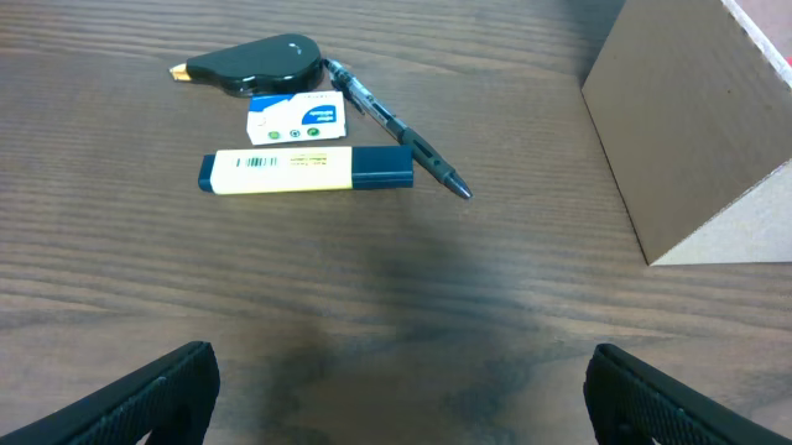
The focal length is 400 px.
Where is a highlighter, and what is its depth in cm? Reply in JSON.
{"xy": [265, 171], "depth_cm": 21.4}
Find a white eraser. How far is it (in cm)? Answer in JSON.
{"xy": [290, 118], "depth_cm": 23.3}
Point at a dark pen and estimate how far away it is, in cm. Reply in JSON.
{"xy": [344, 80], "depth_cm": 26.0}
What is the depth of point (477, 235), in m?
0.215
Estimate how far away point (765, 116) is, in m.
0.142
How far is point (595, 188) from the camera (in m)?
0.233
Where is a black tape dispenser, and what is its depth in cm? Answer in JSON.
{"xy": [270, 66], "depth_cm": 25.3}
